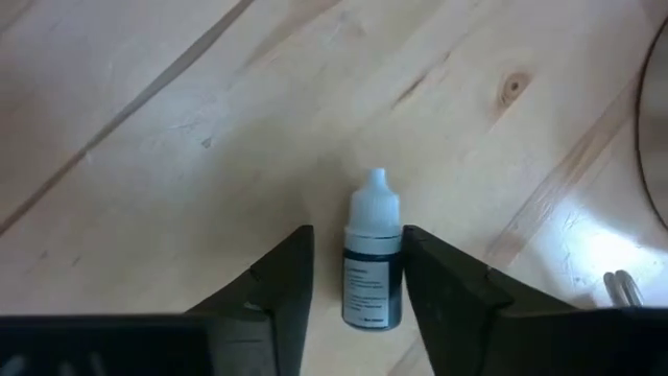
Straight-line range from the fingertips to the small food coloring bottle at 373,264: 1.2 cm.
